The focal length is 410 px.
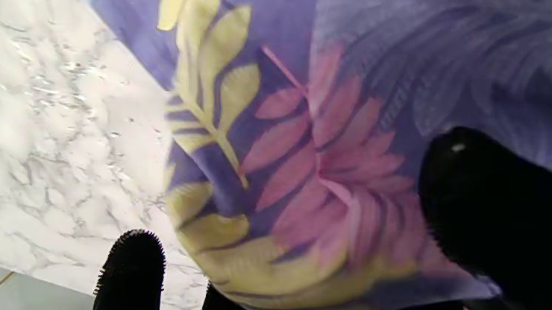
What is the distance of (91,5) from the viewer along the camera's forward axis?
0.624 feet

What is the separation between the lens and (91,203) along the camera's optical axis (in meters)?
0.342

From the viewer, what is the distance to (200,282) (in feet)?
1.465

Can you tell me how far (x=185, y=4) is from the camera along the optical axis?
0.593 ft

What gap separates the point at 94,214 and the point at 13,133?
0.105 metres

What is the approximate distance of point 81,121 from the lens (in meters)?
0.259

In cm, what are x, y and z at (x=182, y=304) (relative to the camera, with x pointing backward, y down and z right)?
(-50.9, 18.2, -11.3)

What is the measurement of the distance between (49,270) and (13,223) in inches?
4.37

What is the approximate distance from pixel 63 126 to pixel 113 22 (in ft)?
0.335

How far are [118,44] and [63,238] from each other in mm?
271

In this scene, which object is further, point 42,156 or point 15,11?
point 42,156

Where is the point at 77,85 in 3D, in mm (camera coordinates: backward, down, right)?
(-234, -40, -113)

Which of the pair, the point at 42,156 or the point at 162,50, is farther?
the point at 42,156

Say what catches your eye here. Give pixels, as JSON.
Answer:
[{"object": "pillowcase cloth", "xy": [302, 177]}]

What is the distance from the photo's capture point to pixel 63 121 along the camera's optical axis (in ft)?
0.859

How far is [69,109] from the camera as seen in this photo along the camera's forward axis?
0.252 m

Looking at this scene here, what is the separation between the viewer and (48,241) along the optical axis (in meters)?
0.414
